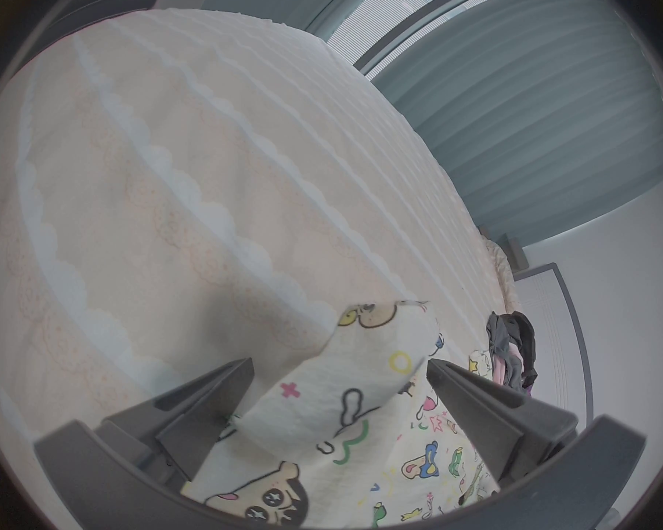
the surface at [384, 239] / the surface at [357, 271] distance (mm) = 63
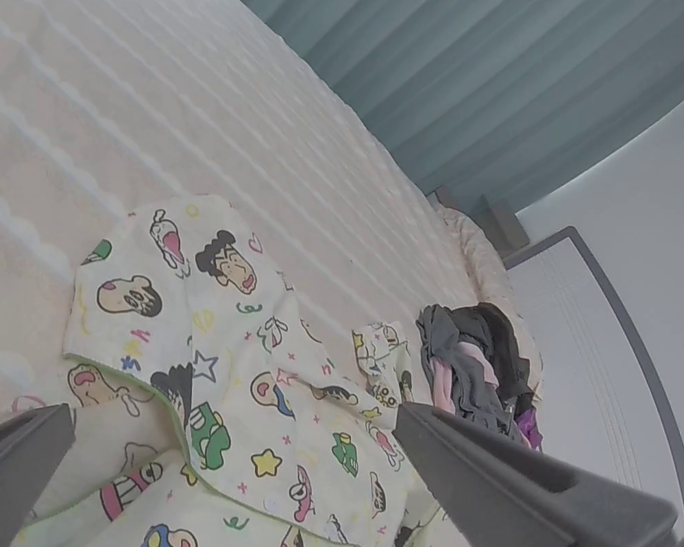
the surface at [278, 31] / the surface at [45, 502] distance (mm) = 1568
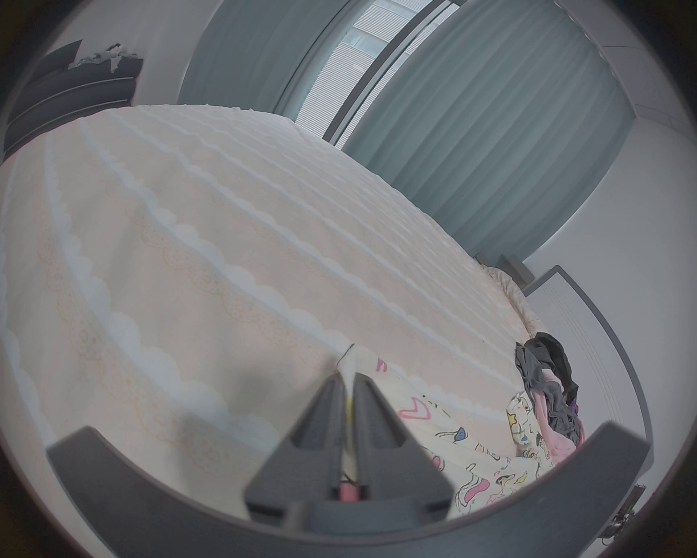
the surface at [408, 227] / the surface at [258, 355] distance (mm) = 487
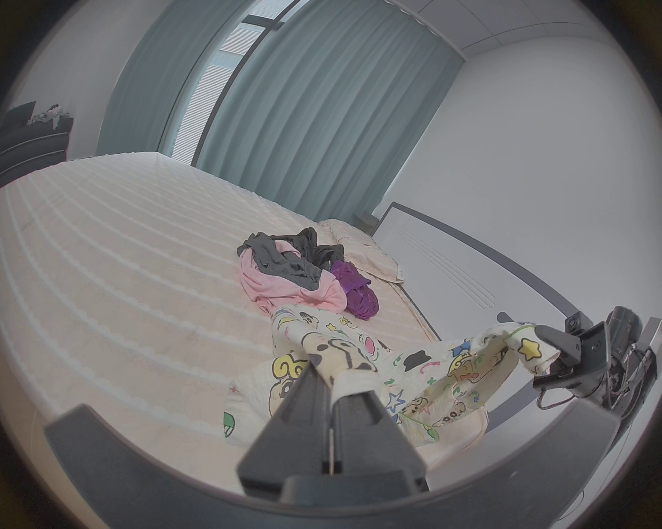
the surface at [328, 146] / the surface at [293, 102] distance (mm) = 491
